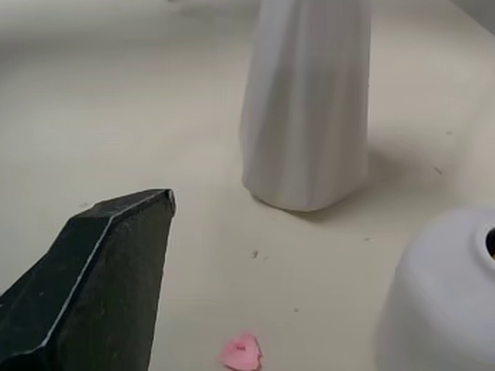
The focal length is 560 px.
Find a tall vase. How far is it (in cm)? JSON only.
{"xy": [308, 82], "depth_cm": 26.0}
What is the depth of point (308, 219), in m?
0.315
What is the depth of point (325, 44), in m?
0.250
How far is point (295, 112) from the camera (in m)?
0.270
